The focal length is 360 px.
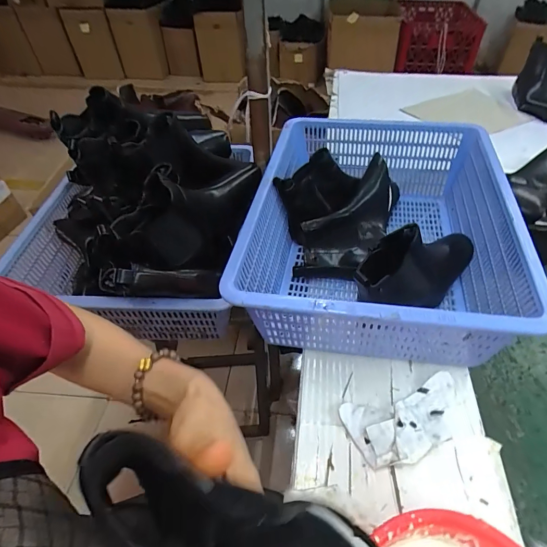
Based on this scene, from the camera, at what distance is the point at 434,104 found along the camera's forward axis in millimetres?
1067

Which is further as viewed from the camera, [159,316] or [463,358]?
[159,316]

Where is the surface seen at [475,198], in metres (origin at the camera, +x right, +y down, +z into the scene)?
(0.355, -0.131, 0.603)

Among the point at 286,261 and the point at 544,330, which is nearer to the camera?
the point at 544,330

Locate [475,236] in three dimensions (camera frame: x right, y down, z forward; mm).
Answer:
(334, -61, 567)

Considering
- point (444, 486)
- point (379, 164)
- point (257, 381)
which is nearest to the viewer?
point (444, 486)

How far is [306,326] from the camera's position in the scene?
45.6 cm

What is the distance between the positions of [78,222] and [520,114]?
1137 mm

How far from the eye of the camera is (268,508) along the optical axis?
0.20 metres

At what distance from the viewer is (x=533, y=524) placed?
15.04 inches

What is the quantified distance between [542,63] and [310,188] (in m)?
0.92

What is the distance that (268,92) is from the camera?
546 millimetres

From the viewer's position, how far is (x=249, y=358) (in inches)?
53.31

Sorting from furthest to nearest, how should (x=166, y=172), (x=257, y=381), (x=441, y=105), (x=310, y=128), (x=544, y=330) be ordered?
(x=257, y=381) → (x=441, y=105) → (x=310, y=128) → (x=166, y=172) → (x=544, y=330)

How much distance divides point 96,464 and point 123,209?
35.3 centimetres

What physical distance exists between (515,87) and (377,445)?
118.1cm

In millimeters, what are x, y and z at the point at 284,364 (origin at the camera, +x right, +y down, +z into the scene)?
(46, 350, 1355)

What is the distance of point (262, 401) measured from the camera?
129.4cm

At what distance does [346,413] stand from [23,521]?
0.34 metres

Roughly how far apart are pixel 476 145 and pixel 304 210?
348mm

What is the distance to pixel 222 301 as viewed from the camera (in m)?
0.53

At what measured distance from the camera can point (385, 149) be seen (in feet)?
2.32

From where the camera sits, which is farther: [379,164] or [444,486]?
[379,164]
